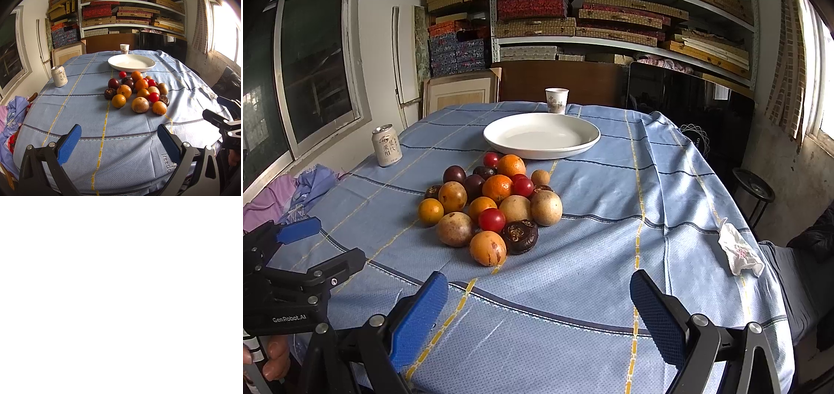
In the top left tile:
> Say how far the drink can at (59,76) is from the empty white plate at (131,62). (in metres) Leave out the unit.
0.401
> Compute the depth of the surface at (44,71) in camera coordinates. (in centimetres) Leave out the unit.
112.7
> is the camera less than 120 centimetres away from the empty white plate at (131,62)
yes
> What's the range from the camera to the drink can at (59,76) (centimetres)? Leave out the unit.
32.9
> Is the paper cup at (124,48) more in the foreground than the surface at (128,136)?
no
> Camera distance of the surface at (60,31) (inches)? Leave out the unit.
42.1
